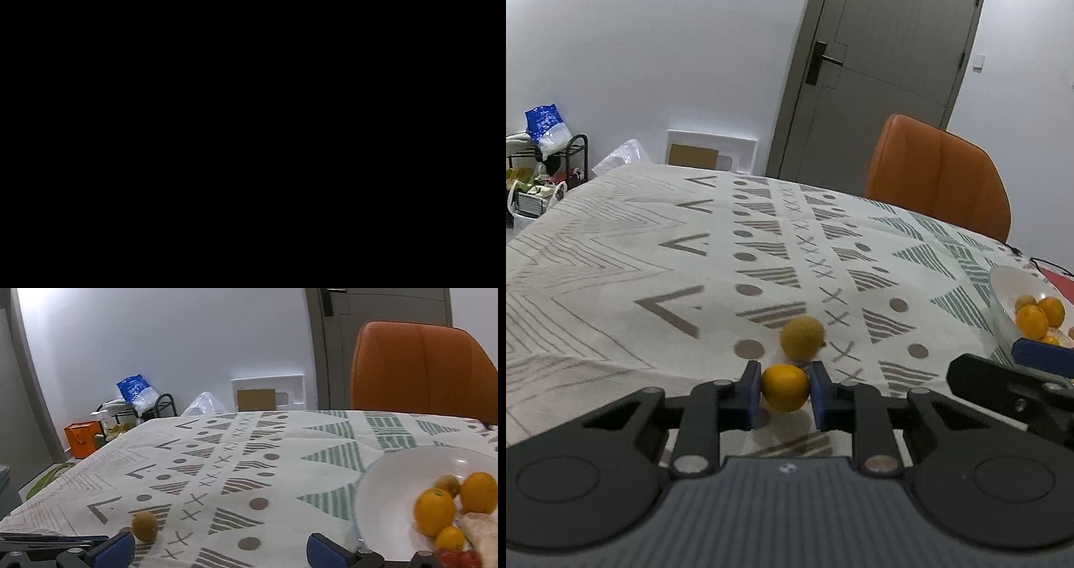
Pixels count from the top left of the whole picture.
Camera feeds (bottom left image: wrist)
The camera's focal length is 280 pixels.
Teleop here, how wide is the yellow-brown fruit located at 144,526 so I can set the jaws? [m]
0.026 m.
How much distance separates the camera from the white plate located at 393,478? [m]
0.211 m.
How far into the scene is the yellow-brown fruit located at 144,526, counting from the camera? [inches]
9.4 in.
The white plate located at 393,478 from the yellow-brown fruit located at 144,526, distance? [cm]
22.7 cm.
